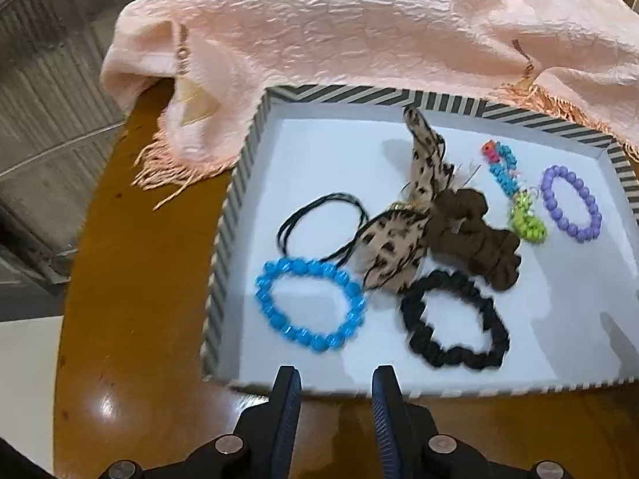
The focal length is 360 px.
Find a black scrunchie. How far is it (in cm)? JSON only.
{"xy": [454, 356], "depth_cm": 19.6}
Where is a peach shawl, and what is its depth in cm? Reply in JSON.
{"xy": [396, 12], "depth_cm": 24.1}
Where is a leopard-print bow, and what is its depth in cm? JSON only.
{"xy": [389, 243], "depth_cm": 17.9}
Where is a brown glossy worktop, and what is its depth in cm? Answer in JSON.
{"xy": [134, 273], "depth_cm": 23.4}
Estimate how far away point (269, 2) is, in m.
0.229
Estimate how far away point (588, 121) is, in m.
0.301
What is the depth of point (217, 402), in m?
0.197
